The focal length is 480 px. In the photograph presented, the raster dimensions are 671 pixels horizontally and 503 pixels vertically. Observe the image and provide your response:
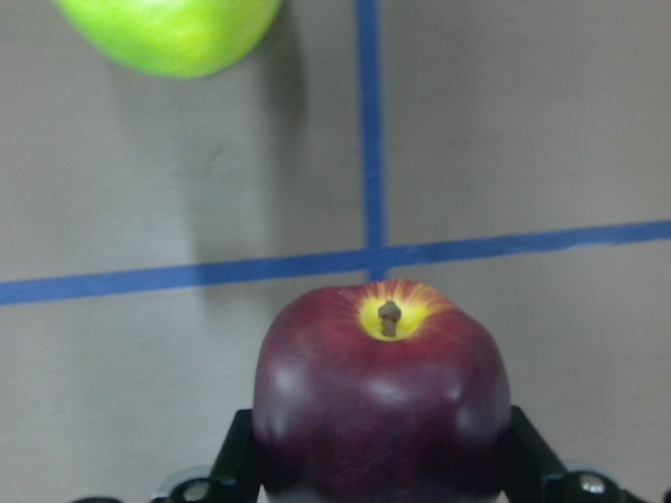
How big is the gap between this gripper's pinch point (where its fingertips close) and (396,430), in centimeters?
5.1

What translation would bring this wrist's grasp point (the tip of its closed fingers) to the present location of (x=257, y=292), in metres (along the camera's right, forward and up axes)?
(-0.050, 0.060, 0.039)

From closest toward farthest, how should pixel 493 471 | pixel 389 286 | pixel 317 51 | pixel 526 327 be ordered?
1. pixel 493 471
2. pixel 389 286
3. pixel 317 51
4. pixel 526 327

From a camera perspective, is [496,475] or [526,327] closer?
[496,475]

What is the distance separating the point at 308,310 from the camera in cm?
13.9

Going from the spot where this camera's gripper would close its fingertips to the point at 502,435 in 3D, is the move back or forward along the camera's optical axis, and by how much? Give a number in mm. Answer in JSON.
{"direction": "back", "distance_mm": 33}

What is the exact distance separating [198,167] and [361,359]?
12.6 cm

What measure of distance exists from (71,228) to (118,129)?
0.047 m

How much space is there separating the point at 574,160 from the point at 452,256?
74 millimetres

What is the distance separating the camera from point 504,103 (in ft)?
0.728

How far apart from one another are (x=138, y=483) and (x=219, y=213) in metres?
0.134

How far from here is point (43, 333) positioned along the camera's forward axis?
0.690ft

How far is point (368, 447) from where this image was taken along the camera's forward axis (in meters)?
0.112

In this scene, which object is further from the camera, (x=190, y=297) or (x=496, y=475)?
(x=190, y=297)

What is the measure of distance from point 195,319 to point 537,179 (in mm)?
172

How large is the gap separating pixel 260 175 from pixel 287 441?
12.4cm

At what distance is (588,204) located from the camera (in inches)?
9.32

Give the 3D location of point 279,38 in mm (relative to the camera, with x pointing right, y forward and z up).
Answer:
(-26, 204, 89)

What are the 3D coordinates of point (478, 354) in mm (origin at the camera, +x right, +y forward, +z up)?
(37, 129, -28)

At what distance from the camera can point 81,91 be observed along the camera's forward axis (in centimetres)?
19.6

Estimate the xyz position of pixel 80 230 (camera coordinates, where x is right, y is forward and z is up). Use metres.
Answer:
(-0.110, 0.206, 0.009)

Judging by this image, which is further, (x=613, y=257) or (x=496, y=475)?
(x=613, y=257)

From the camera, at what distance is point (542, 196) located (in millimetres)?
232

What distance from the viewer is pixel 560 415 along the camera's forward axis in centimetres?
25.5

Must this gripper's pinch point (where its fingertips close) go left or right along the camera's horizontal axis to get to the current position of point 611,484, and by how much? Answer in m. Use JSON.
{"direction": "right", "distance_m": 0.047}

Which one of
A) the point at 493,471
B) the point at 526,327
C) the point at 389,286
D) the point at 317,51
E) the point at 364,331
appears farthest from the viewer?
the point at 526,327

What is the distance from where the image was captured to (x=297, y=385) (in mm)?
121
